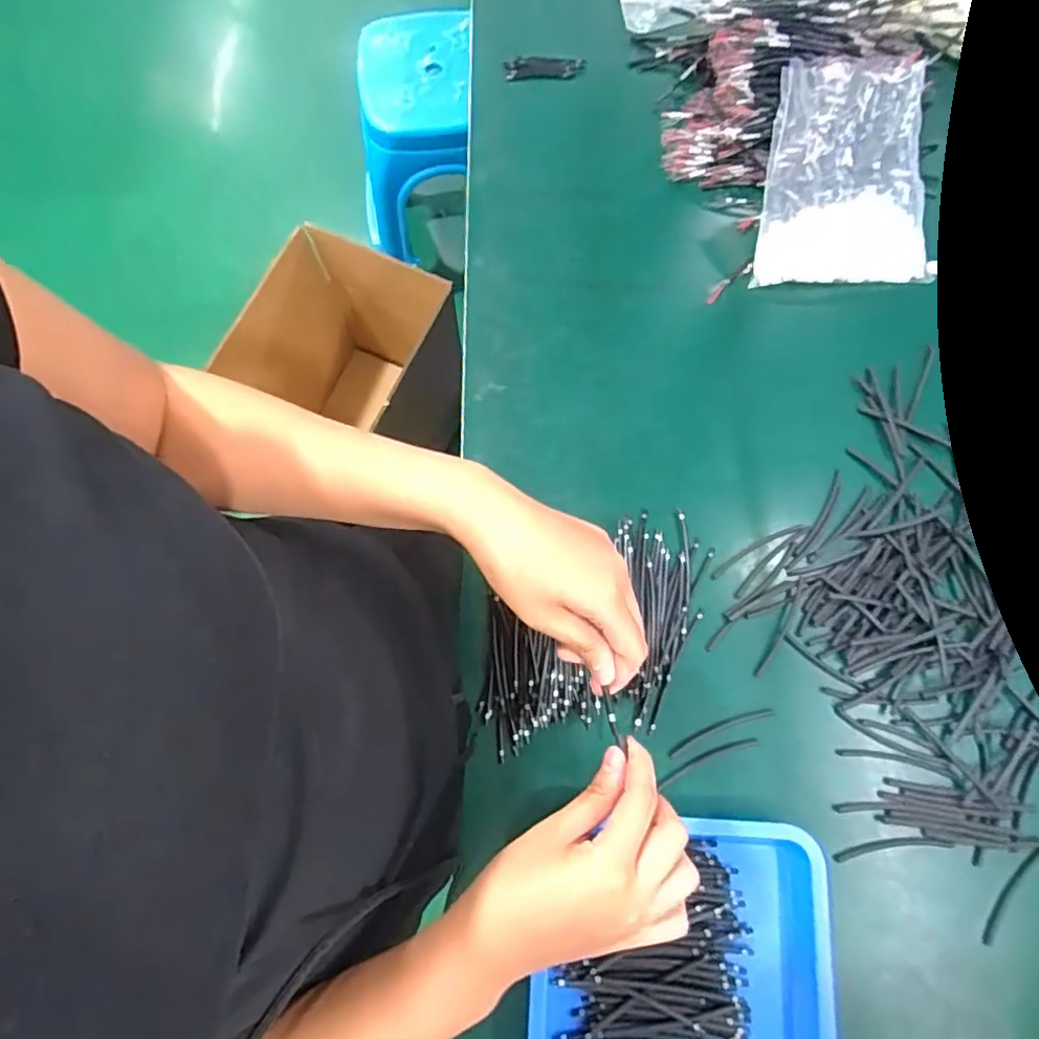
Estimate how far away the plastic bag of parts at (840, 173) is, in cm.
75.0
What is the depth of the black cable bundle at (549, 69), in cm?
85.3
